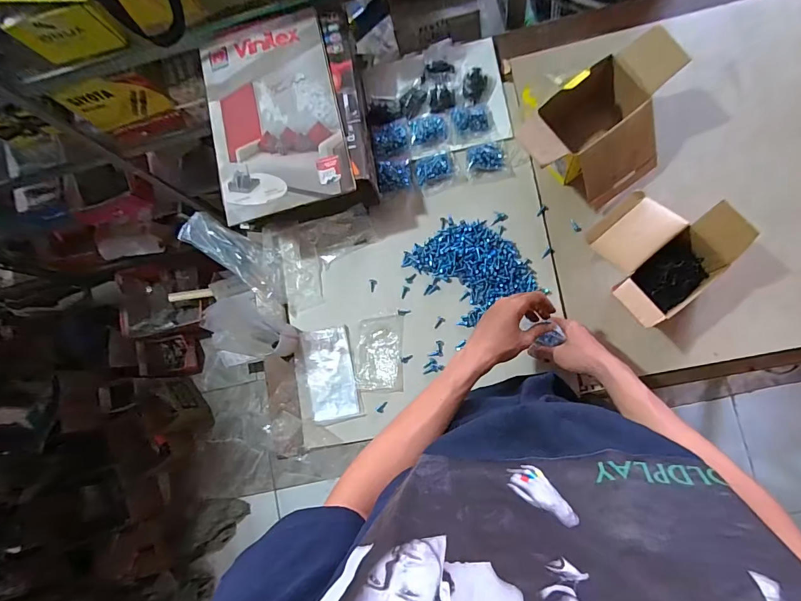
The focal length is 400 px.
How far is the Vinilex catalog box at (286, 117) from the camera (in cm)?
67.6
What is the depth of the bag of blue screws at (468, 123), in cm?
69.1
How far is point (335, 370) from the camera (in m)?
0.677
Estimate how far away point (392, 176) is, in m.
0.685
